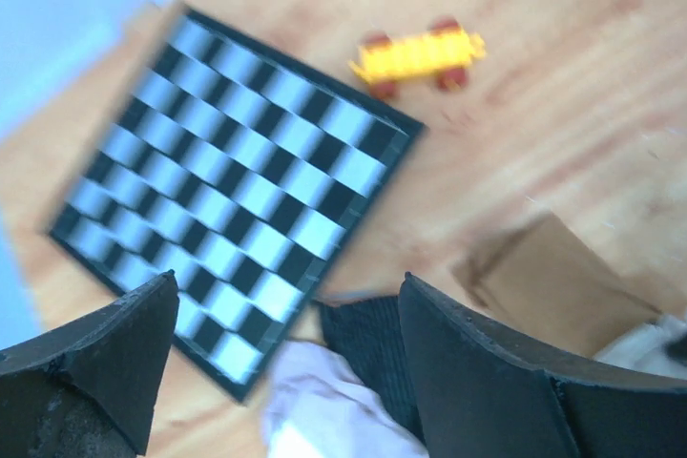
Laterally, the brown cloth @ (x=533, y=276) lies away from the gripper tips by 20.8 cm right.
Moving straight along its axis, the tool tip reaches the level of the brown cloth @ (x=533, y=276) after 11.3 cm.
